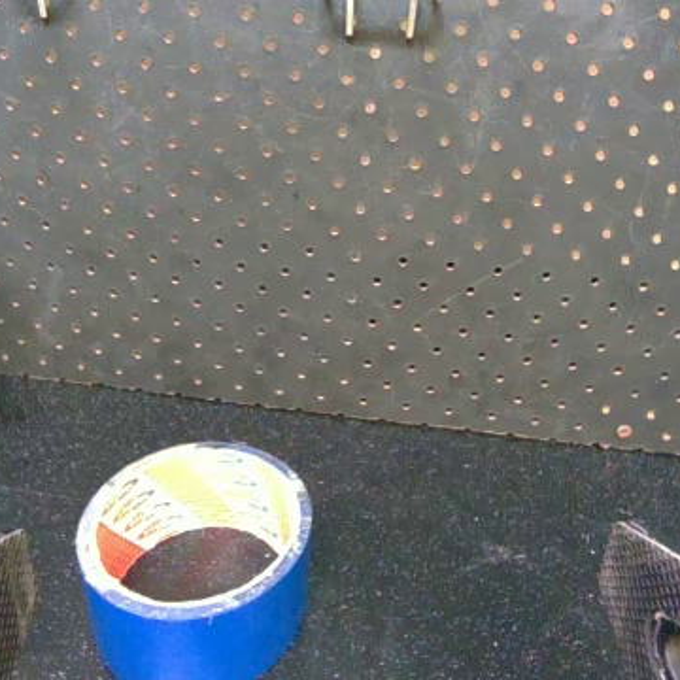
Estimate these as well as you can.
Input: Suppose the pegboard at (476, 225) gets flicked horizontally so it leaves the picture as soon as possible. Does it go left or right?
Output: right
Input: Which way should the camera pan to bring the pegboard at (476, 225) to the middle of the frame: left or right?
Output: right
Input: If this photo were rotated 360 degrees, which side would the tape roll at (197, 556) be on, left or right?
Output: left
